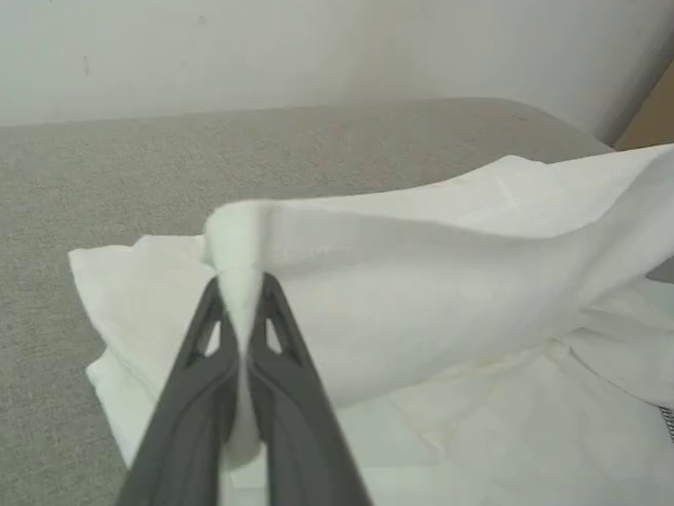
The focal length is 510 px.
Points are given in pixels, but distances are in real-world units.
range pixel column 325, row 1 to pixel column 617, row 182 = 444 millimetres
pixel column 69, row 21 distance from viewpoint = 444 millimetres
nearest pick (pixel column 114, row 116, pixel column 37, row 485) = Pixel column 37, row 485
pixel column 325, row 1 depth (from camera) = 577 millimetres
